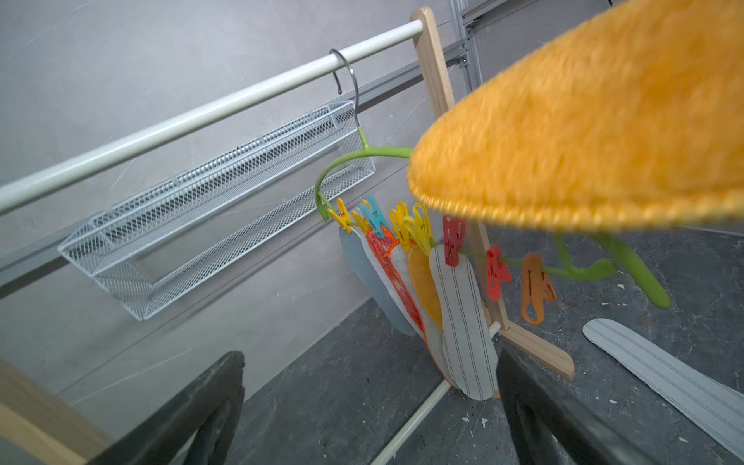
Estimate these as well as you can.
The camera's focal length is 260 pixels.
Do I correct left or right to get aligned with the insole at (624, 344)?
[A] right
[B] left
A
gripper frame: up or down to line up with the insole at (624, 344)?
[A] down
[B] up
A
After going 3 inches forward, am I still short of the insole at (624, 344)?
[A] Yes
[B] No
A
